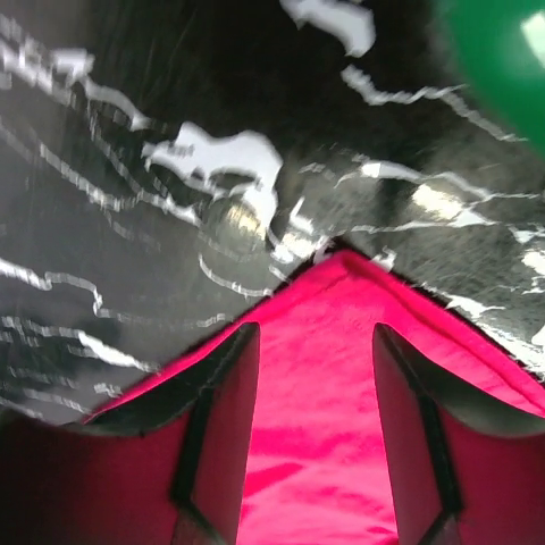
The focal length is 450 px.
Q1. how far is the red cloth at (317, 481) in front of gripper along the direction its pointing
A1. about 6 mm

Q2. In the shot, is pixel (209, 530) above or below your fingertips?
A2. below

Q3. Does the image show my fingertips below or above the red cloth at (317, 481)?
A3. above

